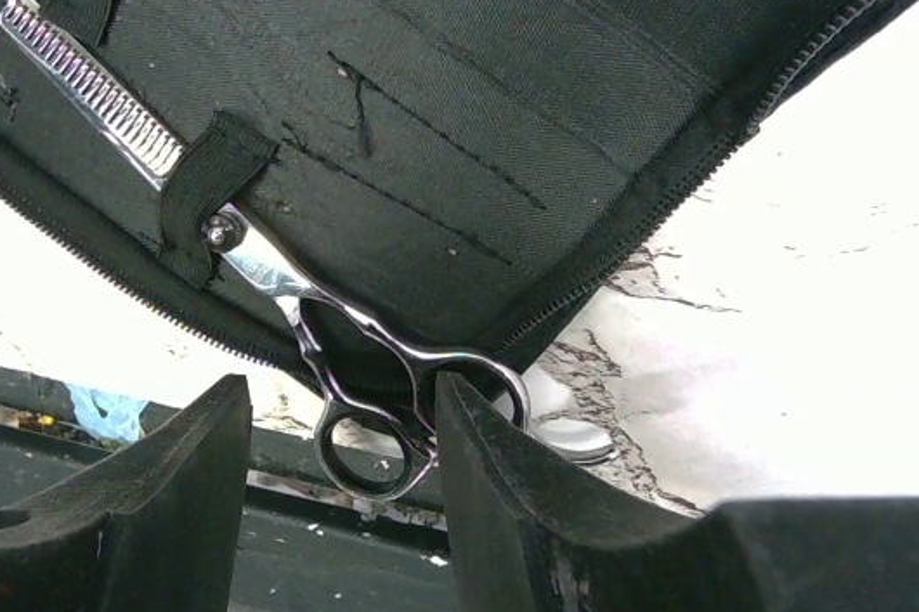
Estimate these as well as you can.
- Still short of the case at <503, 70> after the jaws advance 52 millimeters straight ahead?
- No.
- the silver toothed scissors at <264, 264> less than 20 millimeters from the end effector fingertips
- No.
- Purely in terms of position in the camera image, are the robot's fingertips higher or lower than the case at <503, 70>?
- Lower.
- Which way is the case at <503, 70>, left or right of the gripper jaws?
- Right.
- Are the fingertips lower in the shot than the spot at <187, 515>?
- No.
